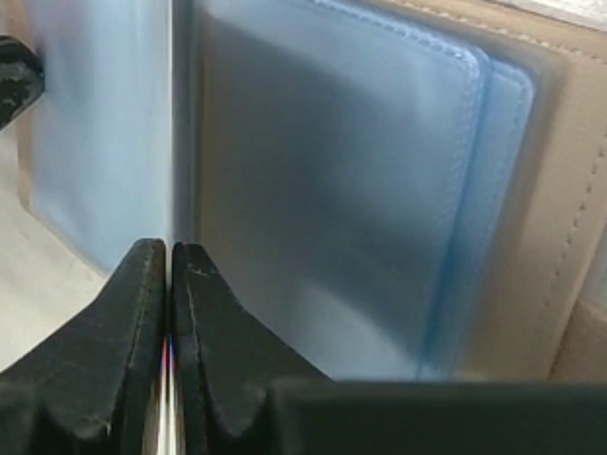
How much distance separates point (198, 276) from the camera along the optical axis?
0.121 meters

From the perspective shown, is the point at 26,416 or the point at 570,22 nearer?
the point at 26,416

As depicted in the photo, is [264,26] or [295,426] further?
[264,26]

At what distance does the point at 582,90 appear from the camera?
0.365 ft

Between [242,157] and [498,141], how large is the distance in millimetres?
57

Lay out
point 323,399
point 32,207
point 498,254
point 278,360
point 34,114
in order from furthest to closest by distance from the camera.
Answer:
point 32,207, point 34,114, point 498,254, point 278,360, point 323,399

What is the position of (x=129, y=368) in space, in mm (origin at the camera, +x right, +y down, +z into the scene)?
(-19, 15, 84)

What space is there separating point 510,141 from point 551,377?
44 millimetres

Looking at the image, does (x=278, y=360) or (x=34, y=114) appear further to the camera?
(x=34, y=114)

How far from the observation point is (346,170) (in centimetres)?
14.3

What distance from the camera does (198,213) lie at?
0.180 meters

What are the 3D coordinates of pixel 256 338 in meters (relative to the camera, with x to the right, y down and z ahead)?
(-0.006, 0.013, 0.096)

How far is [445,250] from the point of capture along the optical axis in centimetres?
13.6

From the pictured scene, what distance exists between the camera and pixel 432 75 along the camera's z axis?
122 mm

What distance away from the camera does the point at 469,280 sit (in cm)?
13.6

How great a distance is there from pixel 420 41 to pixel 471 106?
1.2cm

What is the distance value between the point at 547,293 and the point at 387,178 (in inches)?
1.23

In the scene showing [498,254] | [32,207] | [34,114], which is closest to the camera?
[498,254]

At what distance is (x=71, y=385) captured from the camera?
78 mm

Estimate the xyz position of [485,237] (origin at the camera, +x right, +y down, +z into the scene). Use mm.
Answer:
(29, 1, 130)

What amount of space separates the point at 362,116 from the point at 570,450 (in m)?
0.103

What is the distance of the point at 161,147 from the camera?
17.0 cm
